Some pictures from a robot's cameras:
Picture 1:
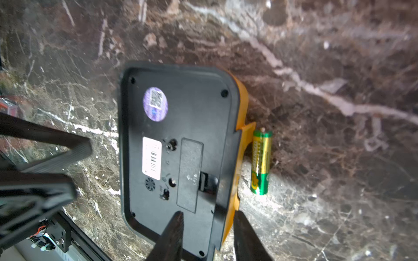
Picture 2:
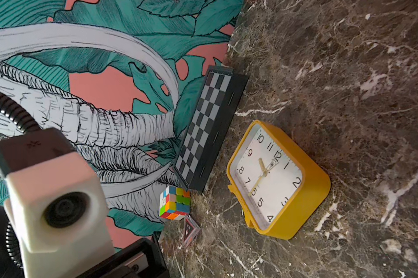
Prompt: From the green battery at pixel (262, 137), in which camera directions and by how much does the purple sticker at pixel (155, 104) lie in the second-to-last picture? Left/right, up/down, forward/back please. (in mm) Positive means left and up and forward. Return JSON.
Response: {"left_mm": 79, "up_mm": 23, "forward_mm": 3}

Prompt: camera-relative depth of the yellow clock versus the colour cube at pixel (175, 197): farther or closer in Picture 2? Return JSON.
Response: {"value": "closer"}

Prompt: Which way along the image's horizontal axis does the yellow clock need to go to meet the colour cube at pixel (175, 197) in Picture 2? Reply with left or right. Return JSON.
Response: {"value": "left"}

